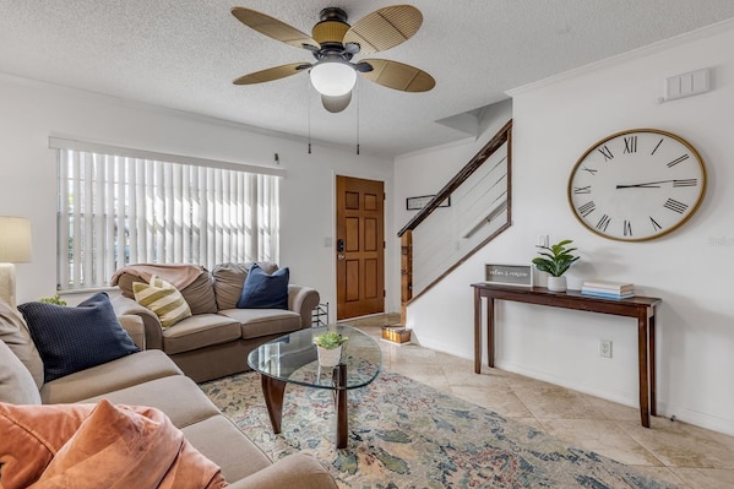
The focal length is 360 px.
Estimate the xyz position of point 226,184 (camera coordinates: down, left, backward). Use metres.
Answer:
(-0.65, 1.54, -3.89)

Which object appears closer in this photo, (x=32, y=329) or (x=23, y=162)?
(x=32, y=329)

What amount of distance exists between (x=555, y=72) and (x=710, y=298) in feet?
6.01

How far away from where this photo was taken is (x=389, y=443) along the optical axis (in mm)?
2009

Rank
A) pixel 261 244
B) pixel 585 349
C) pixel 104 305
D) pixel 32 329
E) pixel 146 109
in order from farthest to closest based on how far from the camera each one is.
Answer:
pixel 261 244 > pixel 146 109 > pixel 585 349 > pixel 104 305 > pixel 32 329

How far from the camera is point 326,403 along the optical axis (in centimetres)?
247

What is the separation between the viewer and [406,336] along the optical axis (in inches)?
155

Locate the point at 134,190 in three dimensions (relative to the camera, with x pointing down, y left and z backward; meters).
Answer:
(-0.50, 2.17, -3.30)

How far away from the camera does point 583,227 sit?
2716 millimetres

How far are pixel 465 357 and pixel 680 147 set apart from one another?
2.31m

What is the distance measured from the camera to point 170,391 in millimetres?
1591

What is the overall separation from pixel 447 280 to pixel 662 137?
1.99m

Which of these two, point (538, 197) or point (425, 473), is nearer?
point (425, 473)

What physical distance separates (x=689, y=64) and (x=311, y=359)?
117 inches

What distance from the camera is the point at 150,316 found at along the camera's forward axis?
8.15ft

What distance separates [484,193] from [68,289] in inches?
167

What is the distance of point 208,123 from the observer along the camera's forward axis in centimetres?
370

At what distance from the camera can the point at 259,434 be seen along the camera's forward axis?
209cm

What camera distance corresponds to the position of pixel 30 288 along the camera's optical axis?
280 cm

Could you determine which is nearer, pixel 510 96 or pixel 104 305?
pixel 104 305

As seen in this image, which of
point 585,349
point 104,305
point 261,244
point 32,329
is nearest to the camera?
point 32,329

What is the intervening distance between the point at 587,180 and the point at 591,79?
2.46ft

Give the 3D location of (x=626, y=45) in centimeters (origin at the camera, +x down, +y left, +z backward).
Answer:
(-130, -170, -238)
